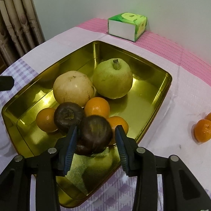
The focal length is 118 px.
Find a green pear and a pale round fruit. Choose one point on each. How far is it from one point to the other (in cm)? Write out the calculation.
Green pear: at (113, 79), depth ~ 15.4 cm
Pale round fruit: at (73, 88), depth ~ 15.8 cm
Gap in the image plane ~ 5.5 cm
Depth gap = 15.8 - 15.4 = 0.4 cm
Distance = sqrt(gap in the image plane**2 + depth gap**2) = sqrt(5.5**2 + 0.4**2) = 5.5 cm
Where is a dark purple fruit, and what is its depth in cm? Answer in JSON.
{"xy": [95, 130], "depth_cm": 10.8}
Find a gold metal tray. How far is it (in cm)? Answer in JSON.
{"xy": [152, 100], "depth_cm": 19.0}
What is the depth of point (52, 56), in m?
0.286
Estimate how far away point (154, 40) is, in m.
0.319
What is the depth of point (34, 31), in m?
0.803
